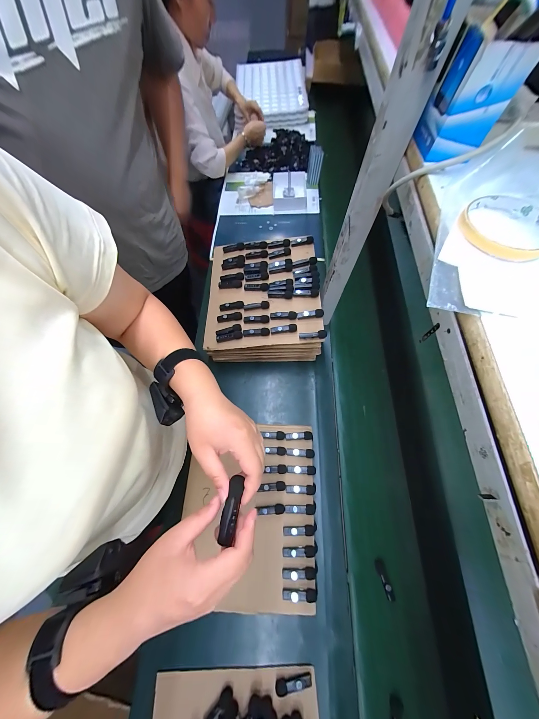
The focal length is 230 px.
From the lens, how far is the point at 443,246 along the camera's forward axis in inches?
8.70

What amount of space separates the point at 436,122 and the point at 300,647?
83.8cm

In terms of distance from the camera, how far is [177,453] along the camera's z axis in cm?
43.0

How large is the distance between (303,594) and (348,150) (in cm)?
153.1

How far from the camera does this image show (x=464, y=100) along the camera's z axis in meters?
0.226

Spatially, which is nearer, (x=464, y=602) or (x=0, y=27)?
(x=0, y=27)

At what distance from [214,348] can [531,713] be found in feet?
2.786

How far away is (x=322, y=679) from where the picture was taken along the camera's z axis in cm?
42.0

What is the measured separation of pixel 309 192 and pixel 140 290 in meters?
0.895

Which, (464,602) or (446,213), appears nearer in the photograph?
(446,213)

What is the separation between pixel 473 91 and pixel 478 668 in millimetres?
880

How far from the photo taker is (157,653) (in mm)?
450

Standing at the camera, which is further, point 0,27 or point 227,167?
point 227,167

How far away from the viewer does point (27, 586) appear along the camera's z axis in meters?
0.174

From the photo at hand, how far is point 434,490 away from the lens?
62.9cm

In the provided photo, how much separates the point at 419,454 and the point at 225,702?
654 millimetres

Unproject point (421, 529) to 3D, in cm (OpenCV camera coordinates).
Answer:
(39.8, 44.7, 61.0)

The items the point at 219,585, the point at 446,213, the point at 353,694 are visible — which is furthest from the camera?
the point at 353,694

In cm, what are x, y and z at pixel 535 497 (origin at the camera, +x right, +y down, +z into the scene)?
(16.8, 8.7, 14.6)

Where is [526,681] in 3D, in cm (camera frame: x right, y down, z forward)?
(44.6, 55.9, 40.2)

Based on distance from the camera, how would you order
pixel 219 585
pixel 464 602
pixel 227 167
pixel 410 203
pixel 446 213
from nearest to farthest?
pixel 219 585 → pixel 446 213 → pixel 410 203 → pixel 464 602 → pixel 227 167

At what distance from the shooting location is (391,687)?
42.5 centimetres

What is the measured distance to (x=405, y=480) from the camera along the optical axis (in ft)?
2.187
